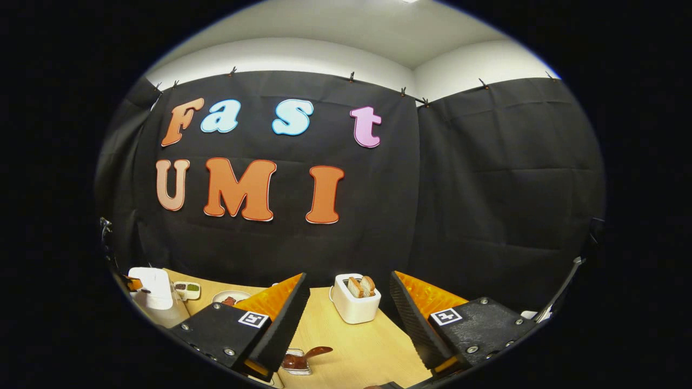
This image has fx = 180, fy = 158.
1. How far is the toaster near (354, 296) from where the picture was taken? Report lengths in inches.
About 19.4 in
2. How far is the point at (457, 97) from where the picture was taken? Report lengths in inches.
About 27.7 in
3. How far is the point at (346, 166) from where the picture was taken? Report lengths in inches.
About 32.8 in
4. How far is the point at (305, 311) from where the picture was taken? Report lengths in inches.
About 21.4 in
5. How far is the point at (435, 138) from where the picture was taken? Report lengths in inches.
About 34.4 in
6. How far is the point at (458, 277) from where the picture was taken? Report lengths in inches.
About 24.7 in
